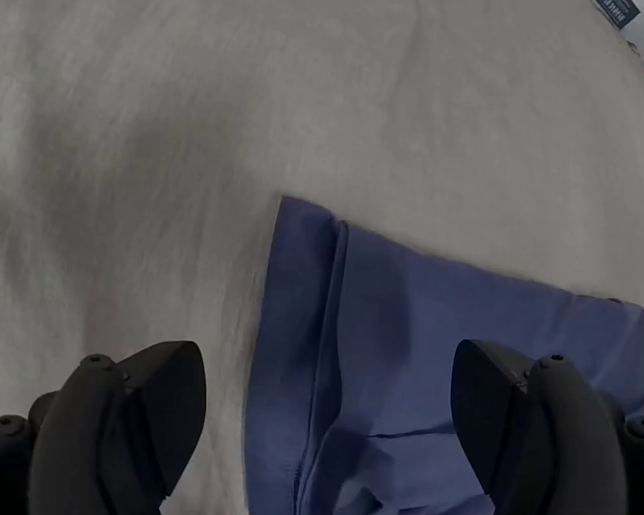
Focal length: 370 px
In terms of distance to the camera, between the spot at <133, 155> and the spot at <213, 2> the larger belongs to the spot at <213, 2>.
The camera's distance to the spot at <473, 237> comes out to 203 millimeters.
The range offset of the spot at <311, 269> beyond the spot at <124, 350> is 32 millimeters.
In camera coordinates, the spot at <290, 128> has a depth of 164 millimeters.
The camera is separated from the spot at <288, 331> by 142 millimeters.
